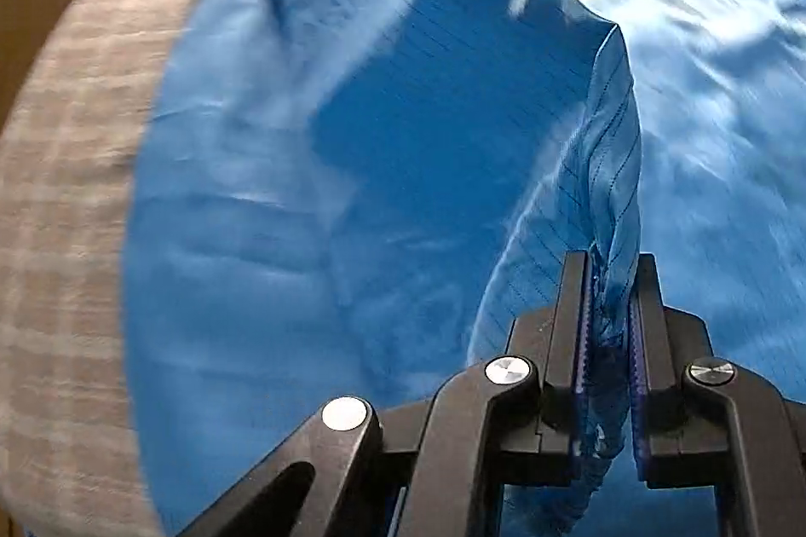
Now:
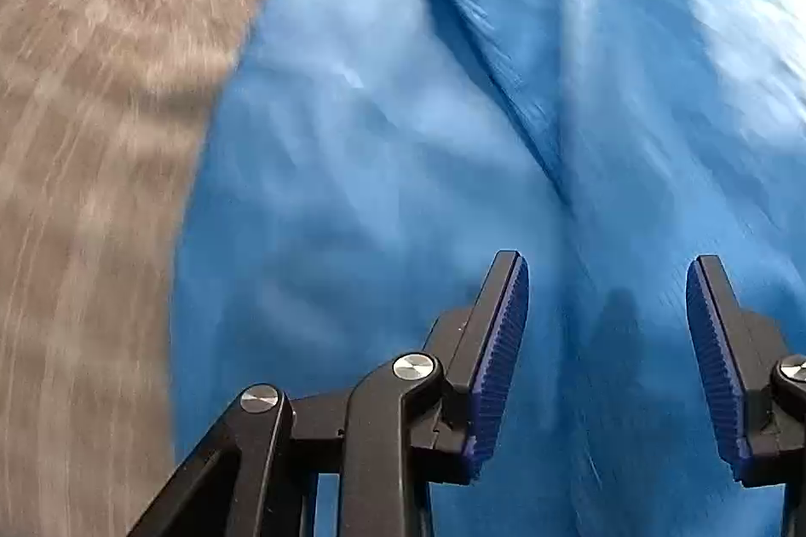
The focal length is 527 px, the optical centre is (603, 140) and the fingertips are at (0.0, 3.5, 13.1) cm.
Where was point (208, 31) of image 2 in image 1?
[133, 117]
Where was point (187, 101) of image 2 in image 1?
[124, 164]
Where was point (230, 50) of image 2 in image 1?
[146, 122]
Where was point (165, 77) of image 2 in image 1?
[111, 154]
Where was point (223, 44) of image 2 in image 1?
[143, 121]
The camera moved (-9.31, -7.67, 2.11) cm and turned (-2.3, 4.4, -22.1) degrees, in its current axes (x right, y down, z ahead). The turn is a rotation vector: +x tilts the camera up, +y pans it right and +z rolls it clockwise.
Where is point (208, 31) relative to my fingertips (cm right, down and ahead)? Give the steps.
Match in image 1: (133, 117)
Lens distortion: too large to triangulate
Estimated depth ≈ 15.6 cm
Right of the camera ≈ -15.1 cm
Down from the camera ≈ -4.2 cm
Offset = (right, down, depth) − fingertips = (-15.1, -4.2, 15.6) − (0.0, 3.5, 13.1) = (-15.1, -7.7, 2.5) cm
Would closing now pinch that exact spot? no
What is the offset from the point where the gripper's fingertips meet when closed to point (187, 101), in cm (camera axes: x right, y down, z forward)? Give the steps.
Match in image 1: (124, 164)
Lens distortion: too large to triangulate
Estimated depth ≈ 14.4 cm
Right of the camera ≈ -14.9 cm
Down from the camera ≈ -1.4 cm
Offset = (right, down, depth) − fingertips = (-14.9, -1.4, 14.4) − (0.0, 3.5, 13.1) = (-14.9, -4.9, 1.3) cm
Would closing now pinch that exact spot? no
